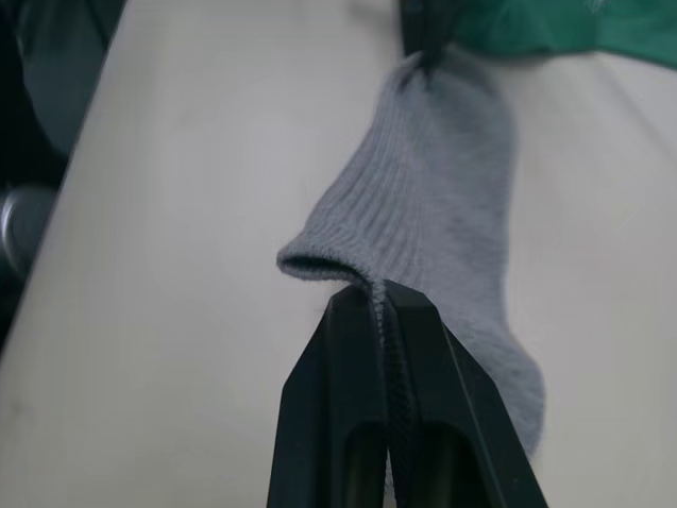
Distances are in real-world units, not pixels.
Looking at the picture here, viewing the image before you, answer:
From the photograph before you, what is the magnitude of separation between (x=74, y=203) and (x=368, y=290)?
0.462 feet

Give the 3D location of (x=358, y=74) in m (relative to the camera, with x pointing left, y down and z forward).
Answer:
(-0.011, -0.095, 0.220)

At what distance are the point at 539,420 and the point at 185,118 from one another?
0.620ft

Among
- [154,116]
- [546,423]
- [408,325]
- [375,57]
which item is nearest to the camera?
[408,325]

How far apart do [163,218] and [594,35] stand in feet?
0.880

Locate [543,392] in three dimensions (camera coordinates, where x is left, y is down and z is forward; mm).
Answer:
(-66, 44, 132)

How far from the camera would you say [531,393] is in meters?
0.131

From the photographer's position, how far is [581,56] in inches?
9.81

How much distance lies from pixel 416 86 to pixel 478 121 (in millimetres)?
36

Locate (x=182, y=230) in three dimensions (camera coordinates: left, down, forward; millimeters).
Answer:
(61, -9, 161)

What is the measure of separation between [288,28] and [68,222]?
163 millimetres

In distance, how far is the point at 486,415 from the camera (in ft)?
0.199

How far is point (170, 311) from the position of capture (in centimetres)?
14.4

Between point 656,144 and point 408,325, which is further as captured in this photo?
point 656,144

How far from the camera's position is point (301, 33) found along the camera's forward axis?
0.780ft

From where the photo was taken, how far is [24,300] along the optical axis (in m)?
0.144

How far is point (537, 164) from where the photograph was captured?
0.195m

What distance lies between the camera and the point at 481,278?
0.151 m

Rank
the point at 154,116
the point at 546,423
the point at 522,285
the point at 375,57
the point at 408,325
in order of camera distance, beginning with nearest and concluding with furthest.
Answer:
the point at 408,325
the point at 546,423
the point at 522,285
the point at 154,116
the point at 375,57

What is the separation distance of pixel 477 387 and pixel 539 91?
0.214m

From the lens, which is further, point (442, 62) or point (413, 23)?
point (442, 62)

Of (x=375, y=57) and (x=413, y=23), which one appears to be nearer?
(x=413, y=23)

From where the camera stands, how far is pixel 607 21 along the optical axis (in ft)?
0.866
